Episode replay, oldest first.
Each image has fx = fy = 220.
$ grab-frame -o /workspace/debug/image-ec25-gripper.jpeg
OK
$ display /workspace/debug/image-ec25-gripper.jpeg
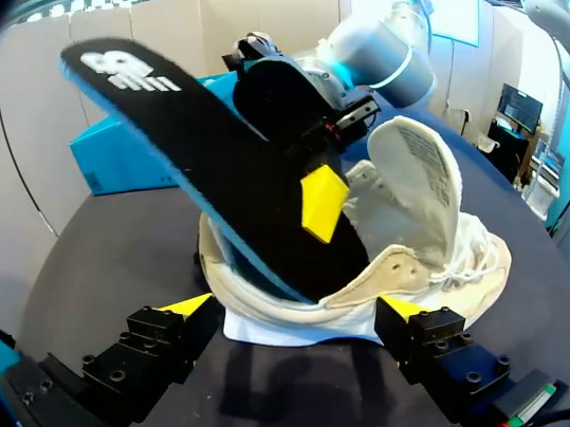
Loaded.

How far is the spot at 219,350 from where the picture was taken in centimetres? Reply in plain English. The estimated depth of the spot at 219,350 from the camera is 16.3 centimeters.
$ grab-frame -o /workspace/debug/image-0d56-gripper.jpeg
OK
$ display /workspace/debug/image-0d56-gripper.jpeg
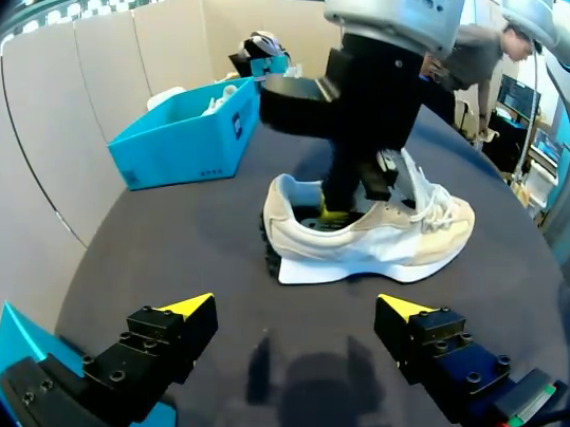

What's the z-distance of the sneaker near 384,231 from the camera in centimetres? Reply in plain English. The camera is separated from the sneaker near 384,231 by 19.8 centimeters.
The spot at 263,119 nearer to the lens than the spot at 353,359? Yes.
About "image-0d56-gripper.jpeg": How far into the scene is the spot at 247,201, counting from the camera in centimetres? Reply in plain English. The camera sees the spot at 247,201 at a depth of 38.4 centimeters.
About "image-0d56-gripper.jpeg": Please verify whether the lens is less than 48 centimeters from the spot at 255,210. Yes.
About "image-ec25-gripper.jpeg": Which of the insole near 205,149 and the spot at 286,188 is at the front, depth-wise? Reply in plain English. Checking the insole near 205,149 against the spot at 286,188, the one with less depth is the insole near 205,149.
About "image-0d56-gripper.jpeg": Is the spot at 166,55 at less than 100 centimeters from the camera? No.
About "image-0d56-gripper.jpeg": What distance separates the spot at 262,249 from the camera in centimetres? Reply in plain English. Looking through the camera, the spot at 262,249 is about 30.6 centimeters away.
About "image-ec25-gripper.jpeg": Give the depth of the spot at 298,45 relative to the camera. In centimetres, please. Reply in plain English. The camera is separated from the spot at 298,45 by 174.4 centimeters.
